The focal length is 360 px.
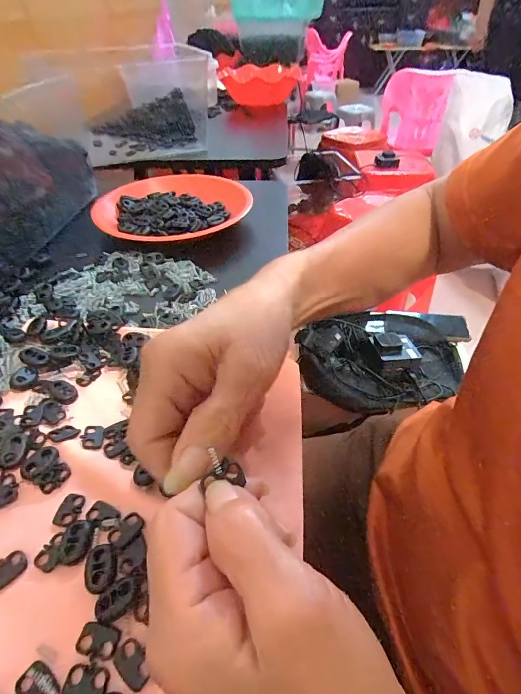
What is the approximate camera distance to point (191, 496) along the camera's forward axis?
0.472ft

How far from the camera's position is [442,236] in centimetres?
31.5

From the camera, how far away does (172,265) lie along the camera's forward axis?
1.264 ft

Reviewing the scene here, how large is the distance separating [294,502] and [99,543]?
0.11 m

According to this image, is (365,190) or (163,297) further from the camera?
(365,190)

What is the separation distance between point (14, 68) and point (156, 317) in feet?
3.44

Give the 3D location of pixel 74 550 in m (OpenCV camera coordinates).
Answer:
(-0.096, 0.105, 0.185)

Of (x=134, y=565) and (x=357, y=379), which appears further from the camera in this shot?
(x=357, y=379)

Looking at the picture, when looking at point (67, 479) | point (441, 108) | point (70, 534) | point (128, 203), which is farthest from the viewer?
point (441, 108)

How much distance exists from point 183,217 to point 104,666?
15.85 inches

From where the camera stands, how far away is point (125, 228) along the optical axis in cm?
41.6

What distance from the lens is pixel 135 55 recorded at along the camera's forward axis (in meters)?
0.86

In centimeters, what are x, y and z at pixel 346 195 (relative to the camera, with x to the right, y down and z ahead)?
(29.9, -52.7, 124.9)

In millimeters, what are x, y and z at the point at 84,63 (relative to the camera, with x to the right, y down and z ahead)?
(-430, -692, 876)

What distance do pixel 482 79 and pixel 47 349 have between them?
2444 millimetres

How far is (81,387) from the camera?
26.9cm

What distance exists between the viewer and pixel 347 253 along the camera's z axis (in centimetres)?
25.6

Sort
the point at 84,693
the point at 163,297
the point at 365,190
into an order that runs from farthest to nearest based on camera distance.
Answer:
the point at 365,190, the point at 163,297, the point at 84,693

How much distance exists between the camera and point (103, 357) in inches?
11.37

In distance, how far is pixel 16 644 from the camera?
0.16 metres

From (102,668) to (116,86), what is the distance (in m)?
1.21

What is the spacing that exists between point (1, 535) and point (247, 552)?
0.530 feet

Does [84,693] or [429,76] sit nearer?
[84,693]
